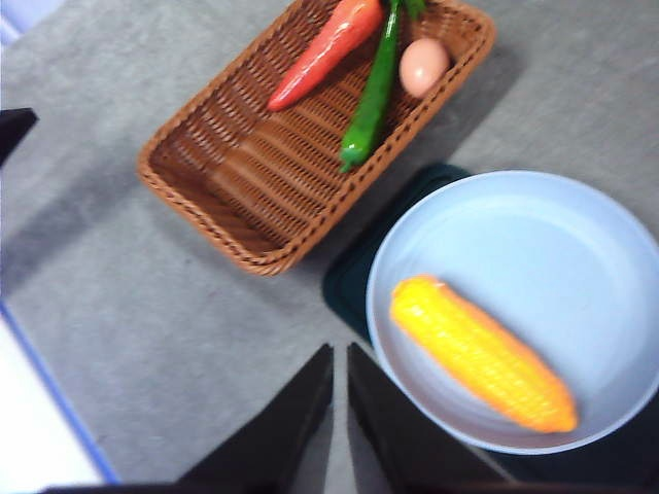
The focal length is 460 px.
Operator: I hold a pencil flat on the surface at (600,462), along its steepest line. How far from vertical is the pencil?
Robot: 89°
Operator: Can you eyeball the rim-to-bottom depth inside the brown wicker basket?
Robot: 50 millimetres
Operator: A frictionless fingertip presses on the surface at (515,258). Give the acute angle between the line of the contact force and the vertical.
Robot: 3°
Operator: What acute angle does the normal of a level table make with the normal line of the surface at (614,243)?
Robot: 46°
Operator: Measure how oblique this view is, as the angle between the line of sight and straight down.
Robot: 29°
